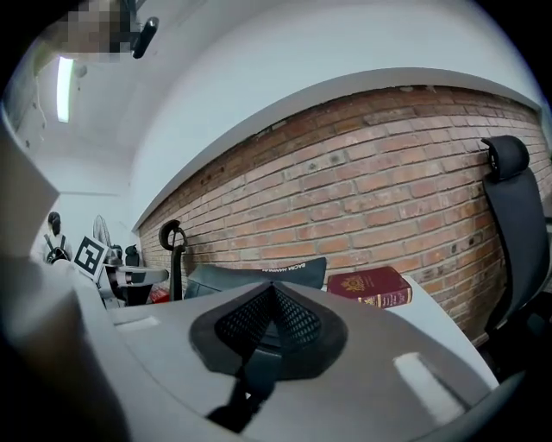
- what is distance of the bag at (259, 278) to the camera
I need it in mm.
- About 201 mm
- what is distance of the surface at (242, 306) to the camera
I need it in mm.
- About 72 mm
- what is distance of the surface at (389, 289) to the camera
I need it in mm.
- About 230 mm
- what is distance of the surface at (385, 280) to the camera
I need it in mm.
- About 274 mm
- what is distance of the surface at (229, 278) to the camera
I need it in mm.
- About 224 mm
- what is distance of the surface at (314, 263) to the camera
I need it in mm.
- About 183 mm
